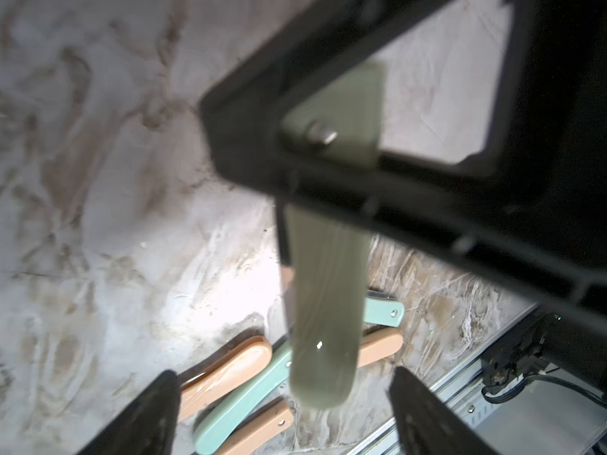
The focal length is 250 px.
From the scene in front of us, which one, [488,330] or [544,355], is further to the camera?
[544,355]

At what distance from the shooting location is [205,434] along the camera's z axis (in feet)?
0.545

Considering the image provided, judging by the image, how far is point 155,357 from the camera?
0.149m

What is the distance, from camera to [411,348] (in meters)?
0.248

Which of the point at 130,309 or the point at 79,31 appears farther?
the point at 130,309

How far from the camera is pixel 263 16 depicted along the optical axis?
13.1cm

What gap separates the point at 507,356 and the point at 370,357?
0.668ft

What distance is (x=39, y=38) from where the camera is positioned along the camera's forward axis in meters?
0.098

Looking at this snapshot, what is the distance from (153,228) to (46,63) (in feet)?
0.251

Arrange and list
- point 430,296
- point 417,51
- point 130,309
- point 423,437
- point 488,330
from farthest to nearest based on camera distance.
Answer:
point 488,330, point 430,296, point 417,51, point 130,309, point 423,437

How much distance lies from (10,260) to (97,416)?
0.100 meters

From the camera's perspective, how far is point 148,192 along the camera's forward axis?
127 millimetres

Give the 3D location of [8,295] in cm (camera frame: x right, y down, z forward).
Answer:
(-14.4, 3.1, 11.2)

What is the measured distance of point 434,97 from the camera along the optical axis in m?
0.186

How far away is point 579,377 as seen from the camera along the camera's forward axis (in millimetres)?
299

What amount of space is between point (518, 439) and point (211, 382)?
52.2cm

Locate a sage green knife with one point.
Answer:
[324,299]

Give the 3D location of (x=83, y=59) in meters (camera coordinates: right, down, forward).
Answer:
(-0.095, -0.068, 0.105)
